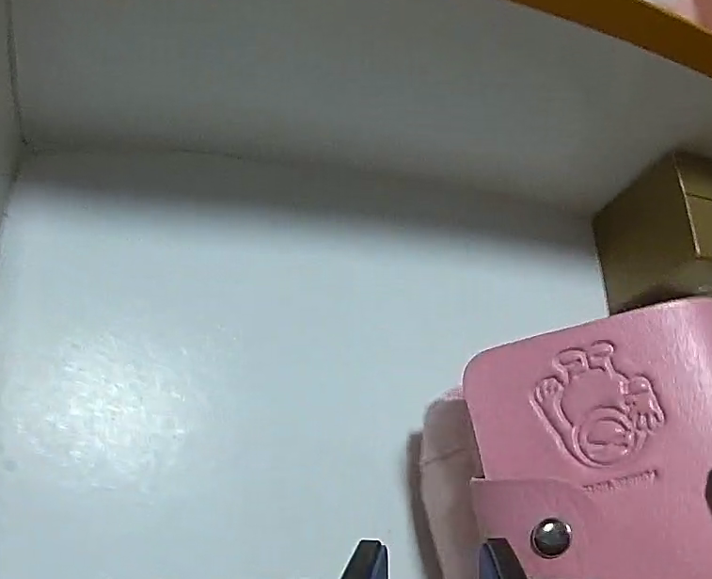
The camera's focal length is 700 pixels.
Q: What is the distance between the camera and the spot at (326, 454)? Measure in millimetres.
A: 217 millimeters.
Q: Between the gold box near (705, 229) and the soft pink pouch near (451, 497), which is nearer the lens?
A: The soft pink pouch.
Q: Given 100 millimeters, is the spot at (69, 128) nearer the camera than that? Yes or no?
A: No.
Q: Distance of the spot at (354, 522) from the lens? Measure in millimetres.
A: 210 millimeters.
